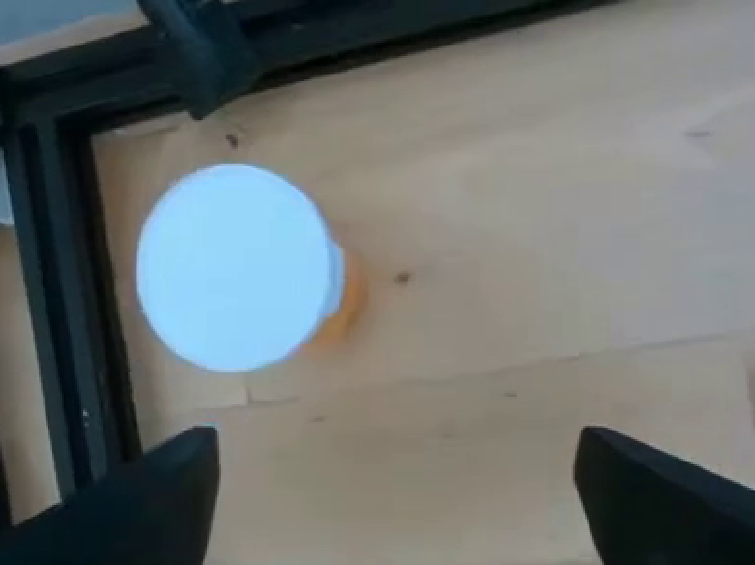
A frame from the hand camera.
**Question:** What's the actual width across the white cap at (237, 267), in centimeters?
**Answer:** 5 cm

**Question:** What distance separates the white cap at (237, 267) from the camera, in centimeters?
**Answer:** 14 cm

